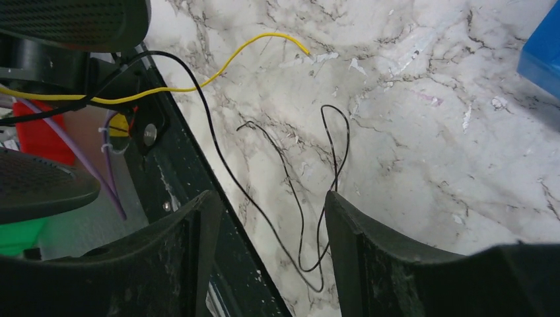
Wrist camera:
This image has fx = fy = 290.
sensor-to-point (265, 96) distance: 277 mm
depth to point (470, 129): 177 mm
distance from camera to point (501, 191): 165 mm
